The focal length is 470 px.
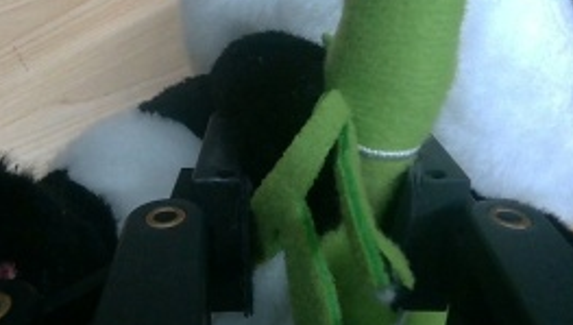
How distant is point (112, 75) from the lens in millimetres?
212

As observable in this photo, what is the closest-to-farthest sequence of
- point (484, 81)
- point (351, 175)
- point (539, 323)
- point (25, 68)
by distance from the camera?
1. point (539, 323)
2. point (351, 175)
3. point (484, 81)
4. point (25, 68)

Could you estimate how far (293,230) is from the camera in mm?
82

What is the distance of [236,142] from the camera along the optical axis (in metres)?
0.092

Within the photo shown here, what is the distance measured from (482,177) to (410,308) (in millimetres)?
37

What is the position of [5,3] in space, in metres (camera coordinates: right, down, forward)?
(-0.137, -0.077, 0.218)

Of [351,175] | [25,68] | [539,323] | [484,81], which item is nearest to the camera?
[539,323]

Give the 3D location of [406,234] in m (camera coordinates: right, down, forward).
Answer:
(0.020, 0.012, 0.082)

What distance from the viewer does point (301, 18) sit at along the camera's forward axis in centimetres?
10.6

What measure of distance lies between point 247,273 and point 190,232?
16 mm

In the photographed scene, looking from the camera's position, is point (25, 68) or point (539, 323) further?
point (25, 68)

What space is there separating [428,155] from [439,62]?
0.019 meters

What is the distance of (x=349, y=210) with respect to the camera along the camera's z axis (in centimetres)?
7.9

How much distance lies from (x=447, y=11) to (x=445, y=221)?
0.112ft

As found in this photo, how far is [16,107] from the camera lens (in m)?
0.201

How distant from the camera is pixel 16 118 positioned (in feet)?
0.654

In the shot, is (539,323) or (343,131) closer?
(539,323)

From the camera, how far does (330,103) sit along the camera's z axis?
7.9cm

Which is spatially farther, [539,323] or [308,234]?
[308,234]

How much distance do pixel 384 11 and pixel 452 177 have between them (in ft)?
0.099

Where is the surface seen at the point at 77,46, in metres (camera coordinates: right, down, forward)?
(-0.099, -0.054, 0.215)

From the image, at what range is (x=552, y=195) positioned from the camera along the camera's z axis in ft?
0.363
